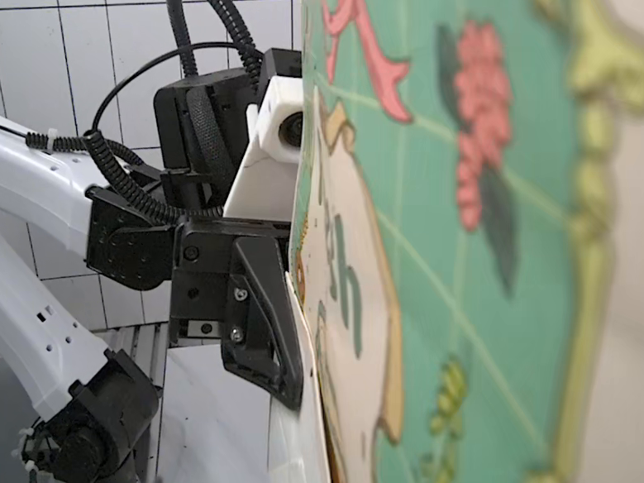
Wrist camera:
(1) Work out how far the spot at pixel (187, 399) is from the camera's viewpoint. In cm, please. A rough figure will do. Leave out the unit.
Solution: 68
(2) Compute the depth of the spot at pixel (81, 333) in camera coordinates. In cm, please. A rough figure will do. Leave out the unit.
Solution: 47
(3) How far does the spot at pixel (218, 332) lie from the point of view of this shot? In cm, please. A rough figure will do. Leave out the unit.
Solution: 30
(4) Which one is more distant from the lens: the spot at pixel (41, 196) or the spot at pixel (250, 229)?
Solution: spot at pixel (41, 196)
